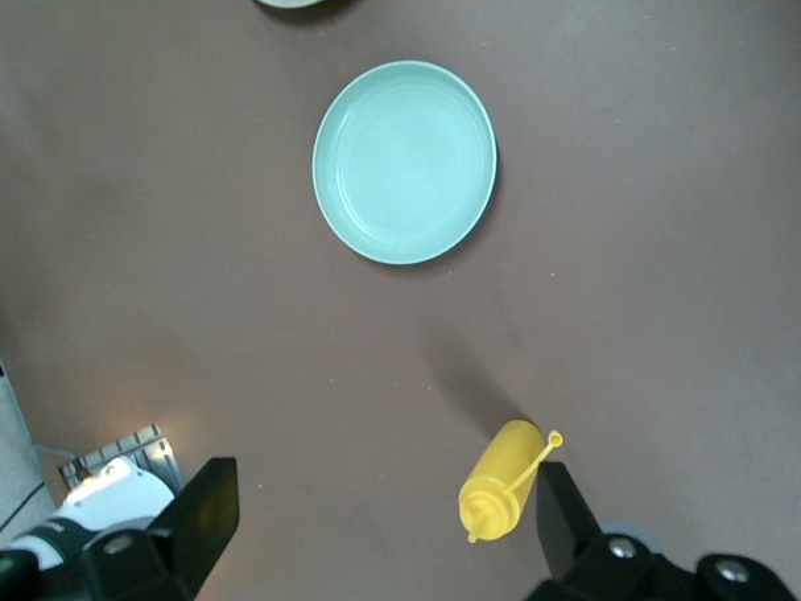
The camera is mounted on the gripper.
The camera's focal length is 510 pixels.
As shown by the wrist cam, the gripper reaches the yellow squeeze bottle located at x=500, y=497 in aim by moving down.
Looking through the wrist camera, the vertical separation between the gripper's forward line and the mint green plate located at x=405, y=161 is 14.5 centimeters up.
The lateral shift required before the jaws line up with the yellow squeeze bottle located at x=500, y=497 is 6.8 centimeters right.
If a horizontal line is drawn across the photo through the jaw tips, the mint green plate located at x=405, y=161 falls above it.
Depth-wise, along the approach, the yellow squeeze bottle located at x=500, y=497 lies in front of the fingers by 20.0 centimeters.
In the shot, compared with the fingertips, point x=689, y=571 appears lower.
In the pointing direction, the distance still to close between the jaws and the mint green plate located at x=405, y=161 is 38.3 centimeters.
